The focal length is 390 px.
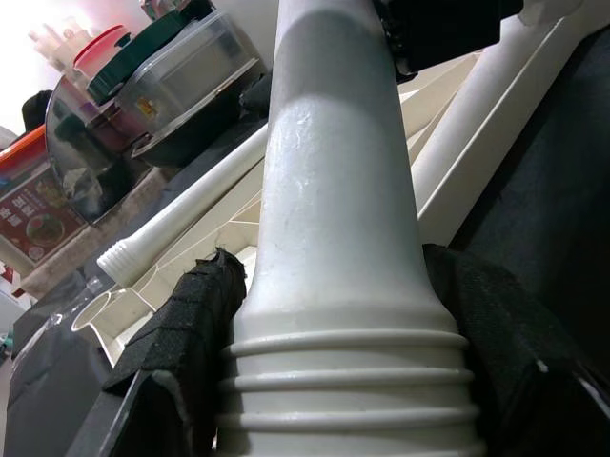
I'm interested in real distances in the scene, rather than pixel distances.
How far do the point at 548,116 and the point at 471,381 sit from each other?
10.52 inches

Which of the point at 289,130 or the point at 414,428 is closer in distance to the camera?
the point at 414,428

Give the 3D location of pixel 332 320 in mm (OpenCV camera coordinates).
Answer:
(4, 15, 61)

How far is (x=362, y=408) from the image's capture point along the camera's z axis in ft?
0.18

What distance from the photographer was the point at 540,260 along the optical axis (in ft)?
0.61

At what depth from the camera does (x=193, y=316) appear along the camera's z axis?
0.221 feet

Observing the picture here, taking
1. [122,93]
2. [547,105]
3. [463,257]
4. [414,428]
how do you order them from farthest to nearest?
[122,93], [547,105], [463,257], [414,428]

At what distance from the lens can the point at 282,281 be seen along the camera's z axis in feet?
0.23

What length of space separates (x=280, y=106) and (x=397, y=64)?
37mm

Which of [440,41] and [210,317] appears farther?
[440,41]

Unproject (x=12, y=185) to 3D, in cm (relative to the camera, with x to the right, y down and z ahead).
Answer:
(-78.4, -11.6, 101.6)

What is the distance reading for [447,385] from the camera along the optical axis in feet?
0.20

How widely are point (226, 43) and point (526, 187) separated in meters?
0.89

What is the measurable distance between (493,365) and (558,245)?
0.16 m

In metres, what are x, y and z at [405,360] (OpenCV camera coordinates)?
(0.015, 0.020, 0.059)

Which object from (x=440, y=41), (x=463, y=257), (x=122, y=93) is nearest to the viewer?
(x=463, y=257)

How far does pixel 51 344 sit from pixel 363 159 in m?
0.60

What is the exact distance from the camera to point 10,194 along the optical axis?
1016 mm

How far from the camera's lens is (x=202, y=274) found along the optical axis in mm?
82

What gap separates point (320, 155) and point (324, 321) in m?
0.04

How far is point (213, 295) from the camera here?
0.251 feet

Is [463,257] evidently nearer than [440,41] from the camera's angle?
Yes

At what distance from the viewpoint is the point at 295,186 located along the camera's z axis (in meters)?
0.08
